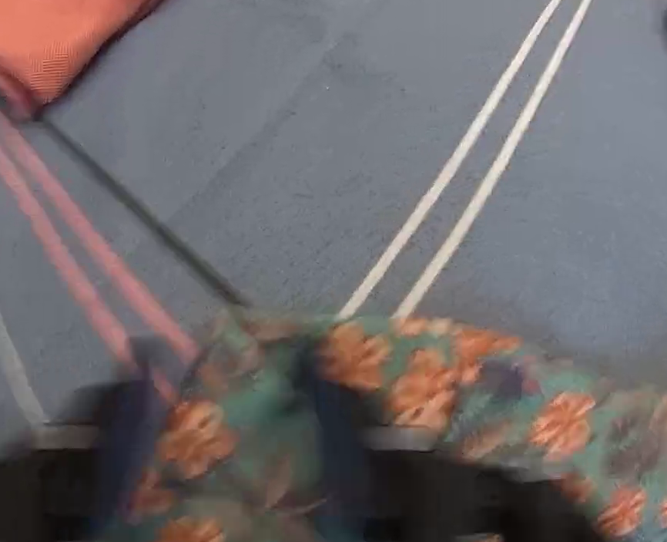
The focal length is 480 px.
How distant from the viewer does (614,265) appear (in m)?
0.139

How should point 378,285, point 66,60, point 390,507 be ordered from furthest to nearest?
point 66,60 > point 378,285 > point 390,507

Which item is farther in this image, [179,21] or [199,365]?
[179,21]

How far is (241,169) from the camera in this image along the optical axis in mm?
162

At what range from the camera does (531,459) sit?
0.378 feet

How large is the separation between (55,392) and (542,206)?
16.9 cm

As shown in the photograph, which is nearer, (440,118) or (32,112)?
(440,118)

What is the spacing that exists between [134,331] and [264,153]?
0.251 ft

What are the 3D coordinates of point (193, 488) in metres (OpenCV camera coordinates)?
(-0.032, 0.054, 0.105)

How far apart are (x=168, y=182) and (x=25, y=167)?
10.2 cm

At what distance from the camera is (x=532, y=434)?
0.117 meters

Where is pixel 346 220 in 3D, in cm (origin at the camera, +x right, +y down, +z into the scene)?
(0.4, -1.6, 14.7)

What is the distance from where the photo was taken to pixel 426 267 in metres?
0.138

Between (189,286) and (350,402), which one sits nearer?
(350,402)

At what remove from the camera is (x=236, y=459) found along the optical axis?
10.8 centimetres

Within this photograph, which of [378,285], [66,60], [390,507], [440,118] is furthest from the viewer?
[66,60]

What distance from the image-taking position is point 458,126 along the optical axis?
156mm

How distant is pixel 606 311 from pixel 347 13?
0.158 metres

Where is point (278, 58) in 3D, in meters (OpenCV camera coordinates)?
(-0.021, -0.089, 0.185)

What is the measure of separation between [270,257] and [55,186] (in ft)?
0.387

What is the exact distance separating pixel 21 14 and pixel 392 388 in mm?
281

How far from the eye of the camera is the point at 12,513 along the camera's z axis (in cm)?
6.1

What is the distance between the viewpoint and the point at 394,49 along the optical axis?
17.4 cm
